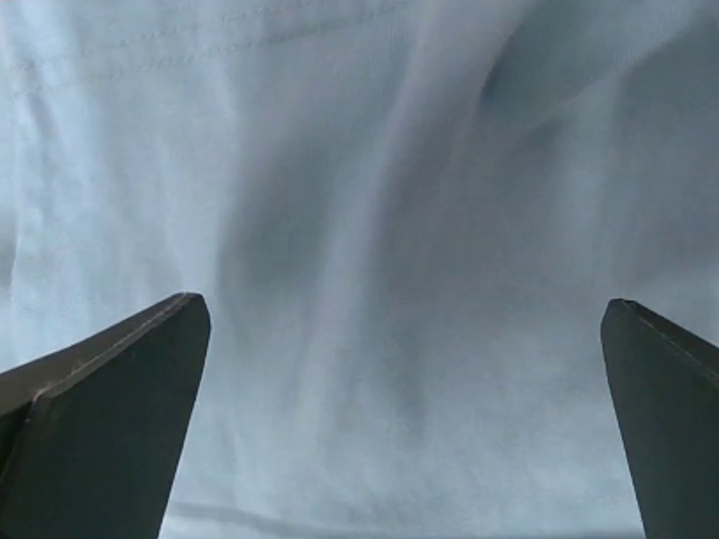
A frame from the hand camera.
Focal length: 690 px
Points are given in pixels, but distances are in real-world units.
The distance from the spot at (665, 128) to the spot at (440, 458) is 0.10 metres.
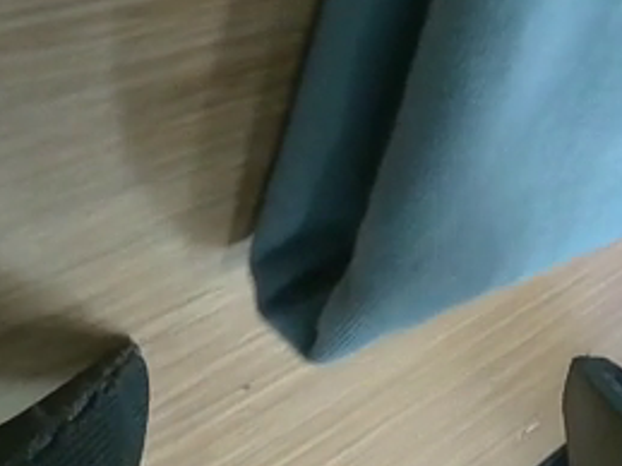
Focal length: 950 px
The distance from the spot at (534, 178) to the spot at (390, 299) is 0.03 metres.
